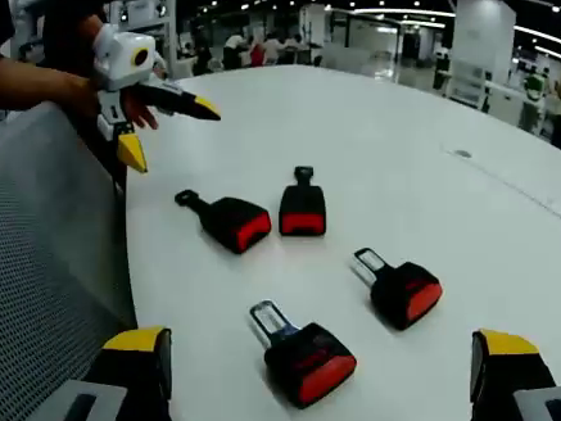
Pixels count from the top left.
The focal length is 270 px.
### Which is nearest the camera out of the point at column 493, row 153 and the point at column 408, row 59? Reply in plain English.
Comparing how far the point at column 493, row 153 and the point at column 408, row 59 are from the camera, the nearer is the point at column 493, row 153.

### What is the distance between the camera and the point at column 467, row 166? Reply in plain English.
The z-distance from the camera to the point at column 467, row 166 is 43.6 cm.

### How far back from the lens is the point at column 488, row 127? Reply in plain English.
The estimated depth of the point at column 488, row 127 from the camera is 65.6 cm.

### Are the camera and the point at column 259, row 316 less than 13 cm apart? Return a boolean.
False

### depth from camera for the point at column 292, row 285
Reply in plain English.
The range from the camera to the point at column 292, row 285 is 24.7 cm.

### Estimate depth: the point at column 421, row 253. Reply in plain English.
The distance between the lens and the point at column 421, row 253 is 26.7 cm.

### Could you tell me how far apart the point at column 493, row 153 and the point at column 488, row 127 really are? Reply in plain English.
The segment joining the point at column 493, row 153 and the point at column 488, row 127 has a length of 26.2 cm.

